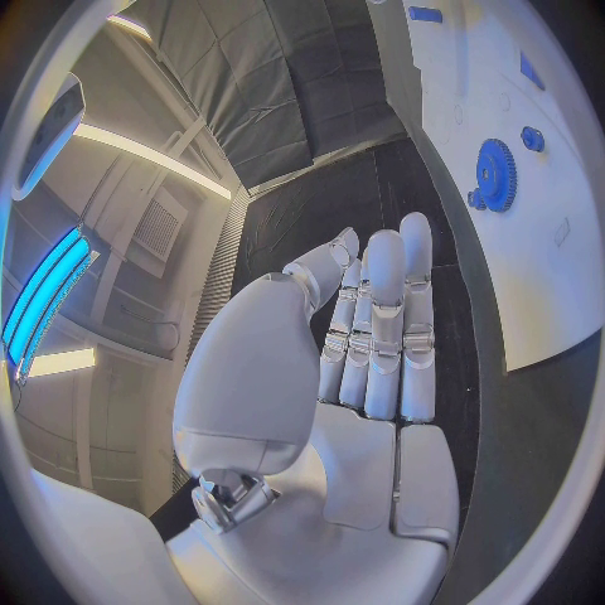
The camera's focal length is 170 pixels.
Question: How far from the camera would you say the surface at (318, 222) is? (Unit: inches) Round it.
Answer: About 37 in.

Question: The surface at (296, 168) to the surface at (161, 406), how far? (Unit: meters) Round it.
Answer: About 2.06 m.

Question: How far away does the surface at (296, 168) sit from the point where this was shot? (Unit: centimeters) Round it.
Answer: About 119 cm.

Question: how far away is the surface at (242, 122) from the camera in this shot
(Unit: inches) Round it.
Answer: About 34 in.

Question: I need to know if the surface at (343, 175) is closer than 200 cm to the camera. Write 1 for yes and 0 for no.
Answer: 1

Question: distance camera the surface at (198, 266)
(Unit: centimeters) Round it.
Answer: About 157 cm.

